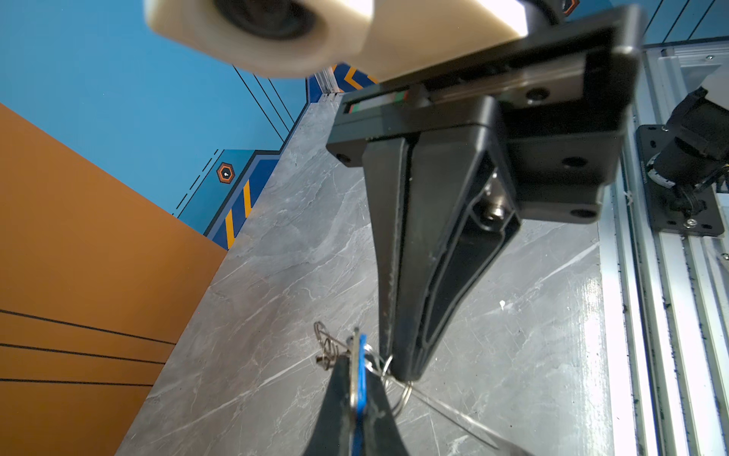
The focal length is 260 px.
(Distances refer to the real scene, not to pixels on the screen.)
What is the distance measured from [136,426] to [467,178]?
2.266 feet

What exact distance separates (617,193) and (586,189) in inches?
19.20

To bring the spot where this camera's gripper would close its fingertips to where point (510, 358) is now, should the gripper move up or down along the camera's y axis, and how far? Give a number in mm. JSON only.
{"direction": "down", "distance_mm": 125}

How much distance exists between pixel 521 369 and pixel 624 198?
318mm

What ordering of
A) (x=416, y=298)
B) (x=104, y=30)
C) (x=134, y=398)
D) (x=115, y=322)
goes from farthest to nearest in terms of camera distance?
(x=134, y=398) > (x=115, y=322) > (x=104, y=30) > (x=416, y=298)

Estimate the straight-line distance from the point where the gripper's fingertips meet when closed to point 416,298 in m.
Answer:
0.036

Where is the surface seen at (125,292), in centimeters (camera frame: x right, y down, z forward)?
(-39.7, 11.1, 44.2)

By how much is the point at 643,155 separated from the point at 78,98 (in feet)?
2.885

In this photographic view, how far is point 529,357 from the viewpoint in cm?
35.1

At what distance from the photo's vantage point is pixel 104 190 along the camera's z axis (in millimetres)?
400

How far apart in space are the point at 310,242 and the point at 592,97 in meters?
0.517

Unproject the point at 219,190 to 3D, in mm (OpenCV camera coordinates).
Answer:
(-307, -68, 580)

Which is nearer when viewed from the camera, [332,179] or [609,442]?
[609,442]

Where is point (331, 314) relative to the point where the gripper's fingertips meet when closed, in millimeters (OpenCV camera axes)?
(-43, 104, 369)

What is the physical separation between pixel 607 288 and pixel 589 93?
1.444ft

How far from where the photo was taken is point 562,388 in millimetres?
326

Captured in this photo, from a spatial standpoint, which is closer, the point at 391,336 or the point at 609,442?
the point at 391,336

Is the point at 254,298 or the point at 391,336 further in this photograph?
the point at 254,298

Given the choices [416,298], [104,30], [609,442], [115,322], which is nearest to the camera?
[416,298]

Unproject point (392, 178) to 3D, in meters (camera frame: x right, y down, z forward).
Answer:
(0.013, -0.015, 0.090)

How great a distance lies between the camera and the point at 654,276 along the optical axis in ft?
1.165

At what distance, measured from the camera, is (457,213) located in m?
0.077

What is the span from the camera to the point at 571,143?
0.251 ft

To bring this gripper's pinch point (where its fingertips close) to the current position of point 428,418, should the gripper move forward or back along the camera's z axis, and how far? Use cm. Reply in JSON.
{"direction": "forward", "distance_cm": 25.7}

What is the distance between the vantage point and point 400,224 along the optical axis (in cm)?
8.9

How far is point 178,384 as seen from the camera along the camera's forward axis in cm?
48.6

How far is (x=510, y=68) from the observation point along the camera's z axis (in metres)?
0.077
